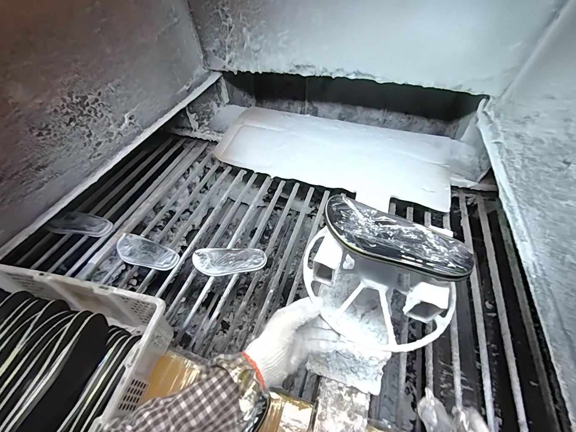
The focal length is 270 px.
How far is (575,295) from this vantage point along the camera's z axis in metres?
0.538

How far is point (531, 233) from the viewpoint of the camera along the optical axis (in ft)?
2.259

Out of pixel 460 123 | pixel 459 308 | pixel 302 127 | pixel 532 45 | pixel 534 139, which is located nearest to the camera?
pixel 534 139

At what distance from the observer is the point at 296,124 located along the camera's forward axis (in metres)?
1.285

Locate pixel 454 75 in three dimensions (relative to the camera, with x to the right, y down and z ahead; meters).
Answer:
(0.634, -0.537, 1.014)

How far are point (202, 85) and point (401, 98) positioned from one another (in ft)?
3.656

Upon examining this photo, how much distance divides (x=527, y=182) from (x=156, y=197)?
1294 millimetres

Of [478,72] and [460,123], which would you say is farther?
[460,123]

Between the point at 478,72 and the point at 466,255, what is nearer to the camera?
the point at 466,255

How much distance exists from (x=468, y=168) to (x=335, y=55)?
0.718 m

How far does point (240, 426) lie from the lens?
0.361 meters

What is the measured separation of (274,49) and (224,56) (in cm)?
25.5

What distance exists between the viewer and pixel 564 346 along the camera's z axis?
20.75 inches

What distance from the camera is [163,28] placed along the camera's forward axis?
997mm

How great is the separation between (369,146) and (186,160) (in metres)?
0.855

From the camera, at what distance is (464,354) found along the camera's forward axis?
995mm

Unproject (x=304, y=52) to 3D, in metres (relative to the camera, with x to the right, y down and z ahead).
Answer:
(0.069, -0.702, 1.140)

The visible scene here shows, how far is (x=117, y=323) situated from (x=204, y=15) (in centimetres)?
120.6

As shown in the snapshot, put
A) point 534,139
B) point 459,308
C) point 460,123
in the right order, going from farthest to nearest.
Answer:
1. point 460,123
2. point 459,308
3. point 534,139

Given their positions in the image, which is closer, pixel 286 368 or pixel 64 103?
pixel 286 368

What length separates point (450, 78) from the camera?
1.025m

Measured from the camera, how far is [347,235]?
0.435 meters

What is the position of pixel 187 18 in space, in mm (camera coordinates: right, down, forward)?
(-417, -819, 1103)
